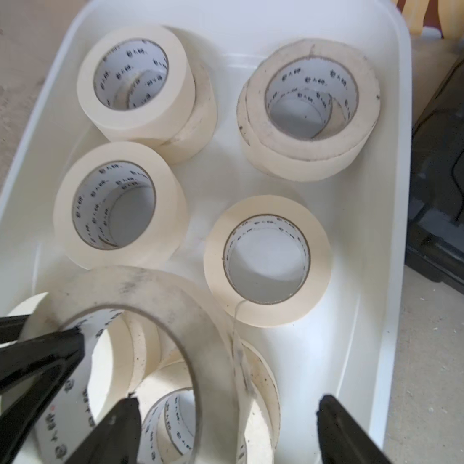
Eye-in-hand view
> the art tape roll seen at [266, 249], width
About 0.116 metres across.
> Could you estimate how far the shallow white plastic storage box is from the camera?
That's 0.261 metres.
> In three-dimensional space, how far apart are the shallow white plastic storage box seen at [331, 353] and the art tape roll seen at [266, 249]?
I'd say 0.111 metres.
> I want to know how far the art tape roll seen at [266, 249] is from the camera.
Its depth is about 0.300 metres.
